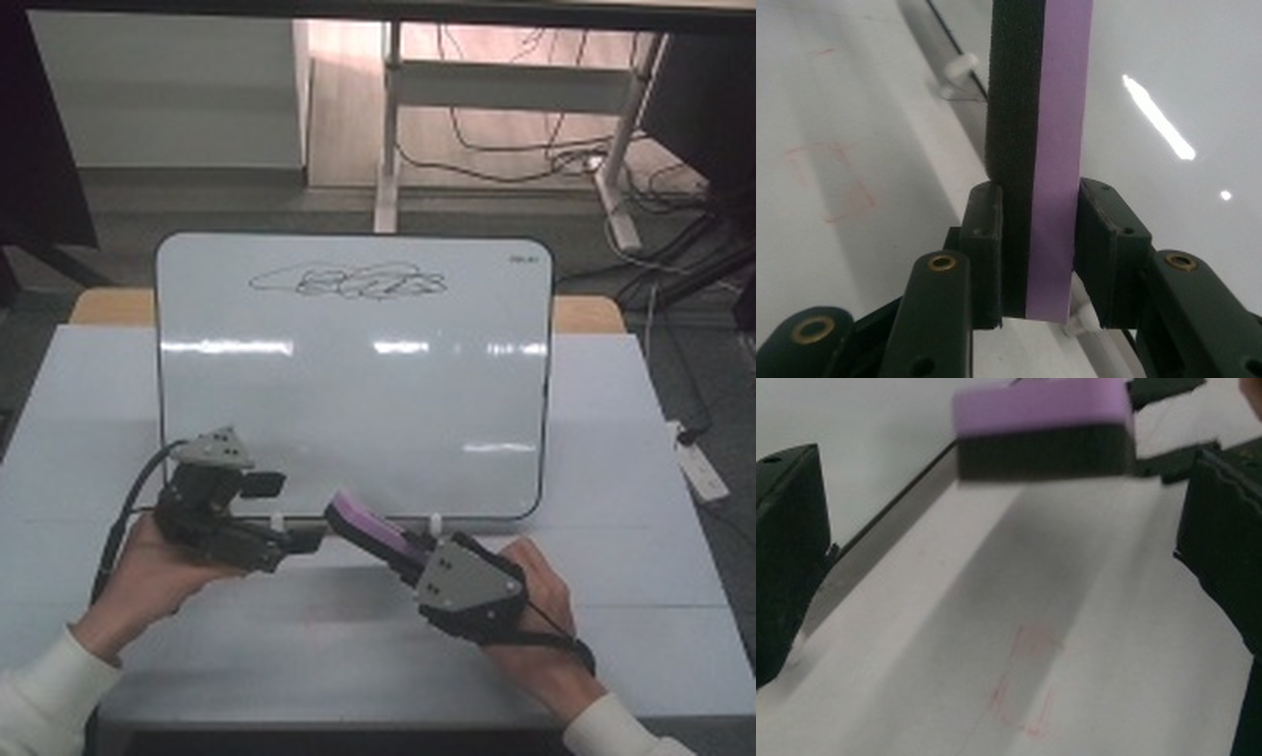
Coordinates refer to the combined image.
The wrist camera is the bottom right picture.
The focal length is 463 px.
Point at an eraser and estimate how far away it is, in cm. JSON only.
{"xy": [1044, 425], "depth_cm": 13.5}
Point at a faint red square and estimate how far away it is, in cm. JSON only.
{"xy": [1026, 680], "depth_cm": 21.1}
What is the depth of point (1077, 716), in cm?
20.9
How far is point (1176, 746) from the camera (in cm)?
21.4
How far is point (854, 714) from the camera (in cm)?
18.5
